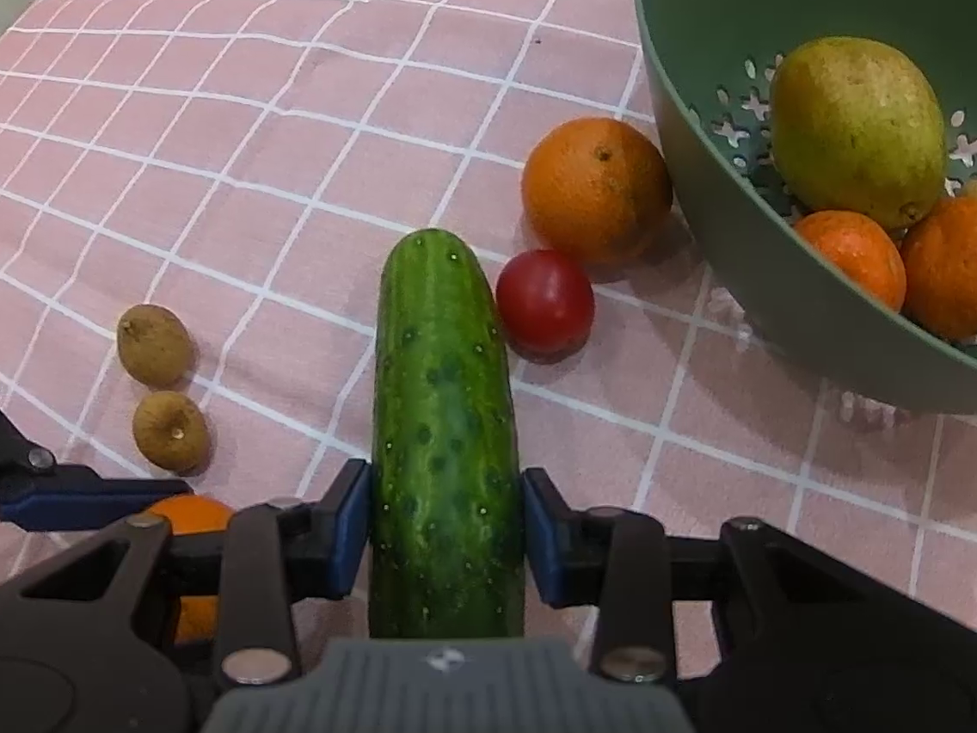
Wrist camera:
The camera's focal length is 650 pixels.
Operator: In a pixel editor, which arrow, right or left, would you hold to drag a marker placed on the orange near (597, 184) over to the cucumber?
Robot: left
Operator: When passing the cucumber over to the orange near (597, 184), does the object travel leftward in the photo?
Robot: no
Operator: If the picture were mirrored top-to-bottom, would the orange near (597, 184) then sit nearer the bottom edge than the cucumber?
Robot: yes
